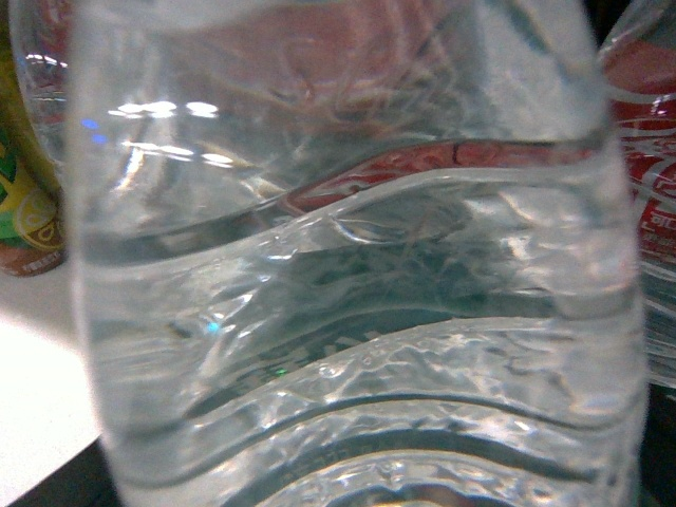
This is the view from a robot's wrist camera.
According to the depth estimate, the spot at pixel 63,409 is 9 in from the camera.
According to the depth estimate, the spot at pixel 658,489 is 3 in from the camera.
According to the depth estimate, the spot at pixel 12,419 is 9 in from the camera.
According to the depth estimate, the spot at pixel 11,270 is 13 in from the camera.
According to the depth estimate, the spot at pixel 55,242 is 13 in from the camera.
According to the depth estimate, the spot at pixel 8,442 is 8 in from the camera.
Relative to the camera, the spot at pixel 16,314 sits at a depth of 12 in.
